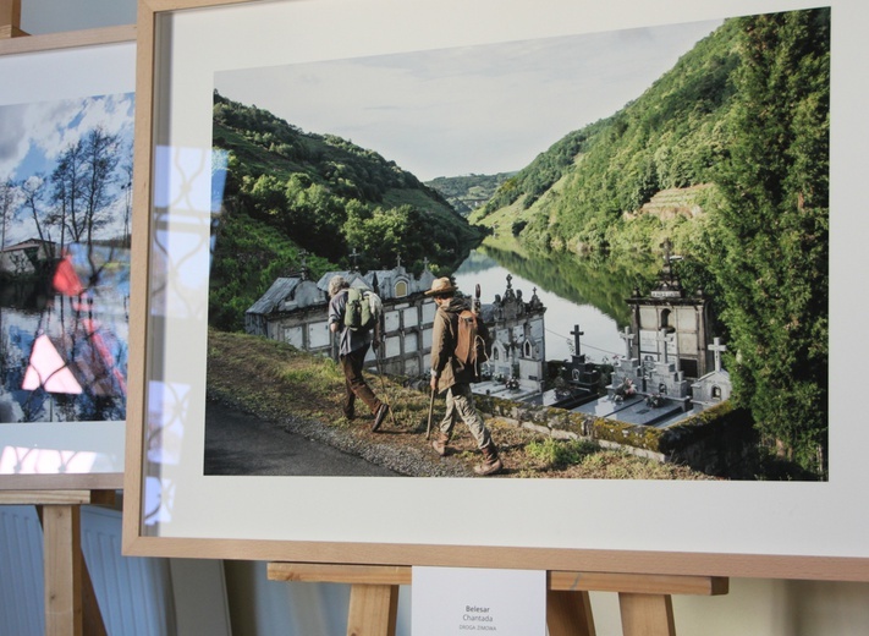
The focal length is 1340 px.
- Compute the depth of the easel crossbar at column 553, row 577 in camera coordinates. In metres, please. Digits only.
= 1.52
- What's the camera depth reading for the spot at pixel column 659, row 51 (metres)? Digits only.
= 1.55
- How far from the camera would you say the spot at pixel column 483, row 27 is (metres)? Digits only.
= 1.60
- What's the depth to the spot at pixel column 556, row 217 (metres)? Digits only.
= 1.59
- What depth does the camera see the spot at pixel column 839, row 6 at (metres)? Digits only.
= 1.48
